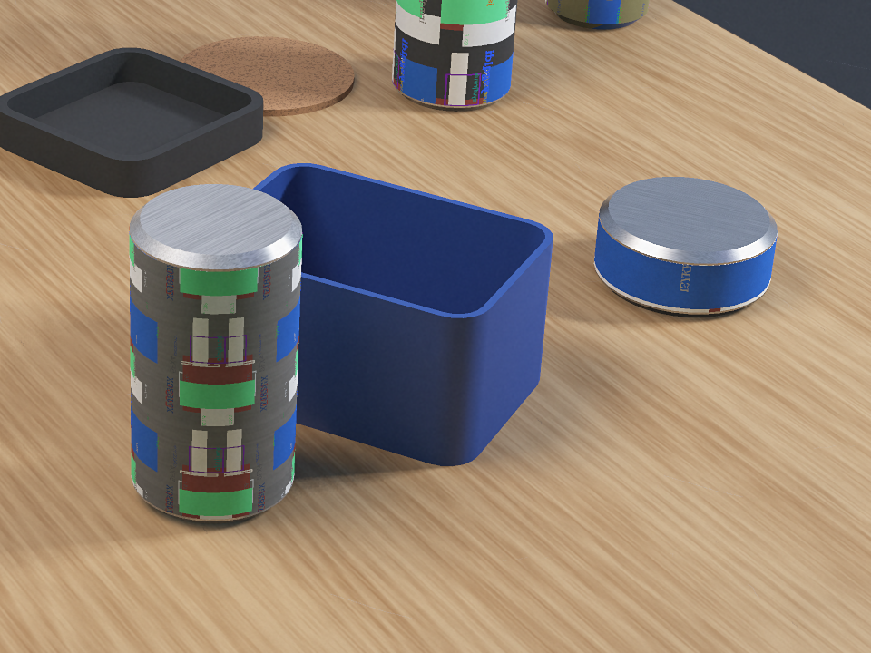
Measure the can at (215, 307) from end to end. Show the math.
Real size: about 13.3 cm
Opposite edges: (215, 184), (215, 522)
Size in pixels = 522 - 184 = 338 px
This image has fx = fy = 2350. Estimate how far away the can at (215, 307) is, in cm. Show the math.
Depth = focal length * real size / size in pixels = 2350 * 13.3 / 338 = 92.5 cm
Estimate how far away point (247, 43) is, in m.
1.33
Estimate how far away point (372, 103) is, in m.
1.28
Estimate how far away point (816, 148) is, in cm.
126.7
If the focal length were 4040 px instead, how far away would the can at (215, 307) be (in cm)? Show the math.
Depth = focal length * real size / size in pixels = 4040 * 13.3 / 338 = 159.0 cm
